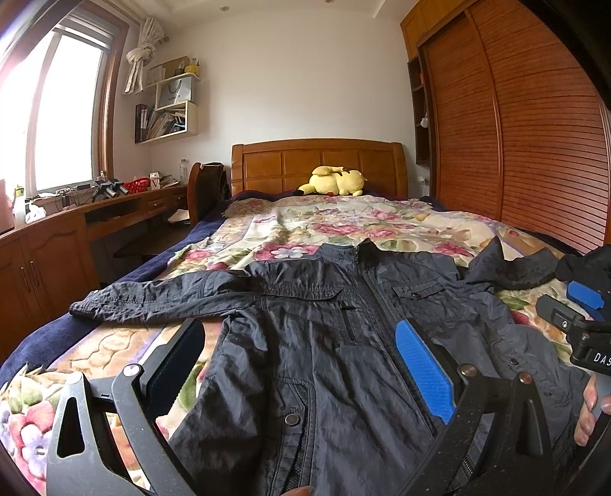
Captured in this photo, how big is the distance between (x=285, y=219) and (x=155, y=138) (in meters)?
1.420

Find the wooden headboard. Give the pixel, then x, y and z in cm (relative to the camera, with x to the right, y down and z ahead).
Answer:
(317, 160), at (15.6, -74.4, 174.2)

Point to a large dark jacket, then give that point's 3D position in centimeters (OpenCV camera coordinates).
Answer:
(325, 343), at (3.7, 11.8, 29.8)

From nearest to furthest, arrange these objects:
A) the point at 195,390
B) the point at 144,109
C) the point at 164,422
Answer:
1. the point at 164,422
2. the point at 195,390
3. the point at 144,109

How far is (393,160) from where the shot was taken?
5.721 feet

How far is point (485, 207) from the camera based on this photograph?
980 mm

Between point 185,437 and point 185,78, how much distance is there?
7.255 feet

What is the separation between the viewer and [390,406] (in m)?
0.187

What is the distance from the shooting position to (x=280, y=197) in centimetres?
156.8

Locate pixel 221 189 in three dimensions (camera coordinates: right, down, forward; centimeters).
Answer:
(-52.9, -46.2, 154.0)

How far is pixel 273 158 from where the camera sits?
5.687 feet

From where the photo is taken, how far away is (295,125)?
1708 millimetres

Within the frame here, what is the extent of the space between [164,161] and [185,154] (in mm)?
221

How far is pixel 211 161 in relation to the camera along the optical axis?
1775 mm

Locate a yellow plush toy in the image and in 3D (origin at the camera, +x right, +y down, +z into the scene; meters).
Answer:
(336, 182), at (0.271, -0.509, 1.573)

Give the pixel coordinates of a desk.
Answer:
[96, 214]

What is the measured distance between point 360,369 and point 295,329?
0.376 ft

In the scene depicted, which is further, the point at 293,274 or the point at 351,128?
the point at 351,128

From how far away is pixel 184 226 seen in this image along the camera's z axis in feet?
4.382

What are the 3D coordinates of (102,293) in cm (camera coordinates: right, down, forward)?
(-44.1, 8.6, 39.3)

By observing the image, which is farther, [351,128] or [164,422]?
[351,128]
